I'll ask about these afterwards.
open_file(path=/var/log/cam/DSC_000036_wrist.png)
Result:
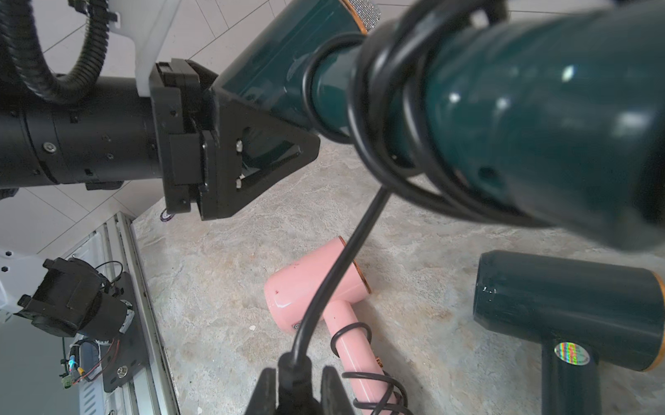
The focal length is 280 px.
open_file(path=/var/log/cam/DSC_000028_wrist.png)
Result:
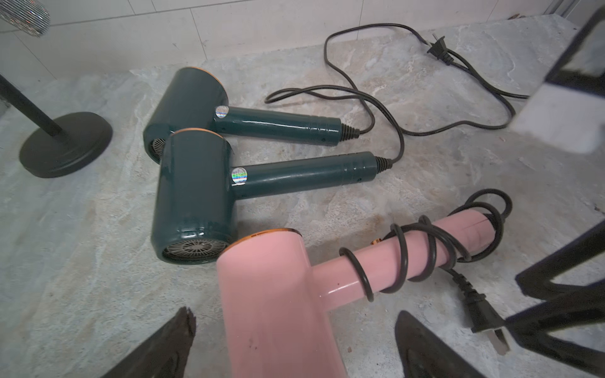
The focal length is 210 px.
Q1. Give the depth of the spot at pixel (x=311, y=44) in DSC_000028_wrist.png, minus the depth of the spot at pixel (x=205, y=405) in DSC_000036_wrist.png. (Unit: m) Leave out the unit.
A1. 0.086

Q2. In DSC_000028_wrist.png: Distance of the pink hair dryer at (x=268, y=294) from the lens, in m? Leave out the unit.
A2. 0.131

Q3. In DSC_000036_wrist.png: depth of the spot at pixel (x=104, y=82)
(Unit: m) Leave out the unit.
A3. 0.133

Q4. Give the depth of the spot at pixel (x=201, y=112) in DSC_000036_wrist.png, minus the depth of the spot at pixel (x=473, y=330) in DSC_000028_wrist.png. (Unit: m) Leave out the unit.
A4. -0.027

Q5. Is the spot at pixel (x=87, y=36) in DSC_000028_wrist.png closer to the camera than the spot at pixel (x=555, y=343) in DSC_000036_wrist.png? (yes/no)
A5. No.

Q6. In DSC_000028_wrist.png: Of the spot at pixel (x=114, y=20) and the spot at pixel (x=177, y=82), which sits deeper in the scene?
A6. spot at pixel (x=114, y=20)

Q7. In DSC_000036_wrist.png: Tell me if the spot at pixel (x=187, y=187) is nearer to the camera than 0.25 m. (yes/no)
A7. Yes.

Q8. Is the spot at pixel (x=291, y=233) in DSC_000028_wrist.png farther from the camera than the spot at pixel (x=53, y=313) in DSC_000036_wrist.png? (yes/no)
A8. No.

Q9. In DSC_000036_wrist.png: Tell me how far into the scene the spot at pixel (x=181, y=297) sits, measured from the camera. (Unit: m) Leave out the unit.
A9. 0.435

